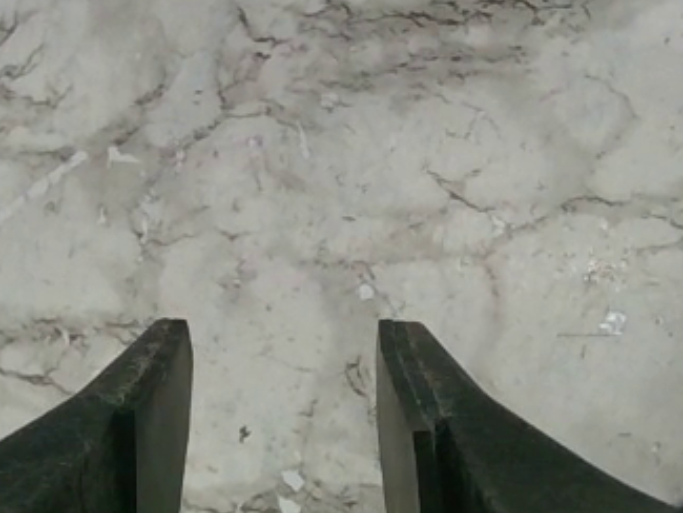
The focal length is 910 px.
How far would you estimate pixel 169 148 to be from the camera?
365mm

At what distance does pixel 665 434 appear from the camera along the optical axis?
0.259m

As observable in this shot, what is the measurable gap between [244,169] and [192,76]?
0.051 m

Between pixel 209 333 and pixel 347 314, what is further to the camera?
pixel 209 333

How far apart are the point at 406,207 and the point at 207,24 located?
0.125 metres

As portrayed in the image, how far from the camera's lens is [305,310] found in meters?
0.320

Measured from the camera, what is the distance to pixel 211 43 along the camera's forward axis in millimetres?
367

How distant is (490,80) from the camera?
30.7cm

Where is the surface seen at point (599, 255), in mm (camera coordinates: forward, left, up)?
(278, -78, 0)

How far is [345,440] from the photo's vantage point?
11.93 inches

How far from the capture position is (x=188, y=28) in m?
0.374

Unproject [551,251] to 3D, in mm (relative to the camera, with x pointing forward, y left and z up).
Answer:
(285, -65, 2)

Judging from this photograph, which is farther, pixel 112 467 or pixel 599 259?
pixel 599 259

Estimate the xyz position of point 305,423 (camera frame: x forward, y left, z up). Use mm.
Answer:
(311, 12, -56)

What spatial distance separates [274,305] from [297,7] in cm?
11.7

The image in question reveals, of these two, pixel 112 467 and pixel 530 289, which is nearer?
pixel 112 467

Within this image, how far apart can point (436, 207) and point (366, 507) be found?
0.100 meters

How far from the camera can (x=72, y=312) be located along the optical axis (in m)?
0.369

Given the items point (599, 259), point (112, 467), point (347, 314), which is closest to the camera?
point (112, 467)

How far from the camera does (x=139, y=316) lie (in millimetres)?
353

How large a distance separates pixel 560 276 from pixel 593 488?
0.679 feet

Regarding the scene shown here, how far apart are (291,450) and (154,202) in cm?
11.6

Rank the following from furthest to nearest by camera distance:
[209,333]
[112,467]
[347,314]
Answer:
[209,333] → [347,314] → [112,467]
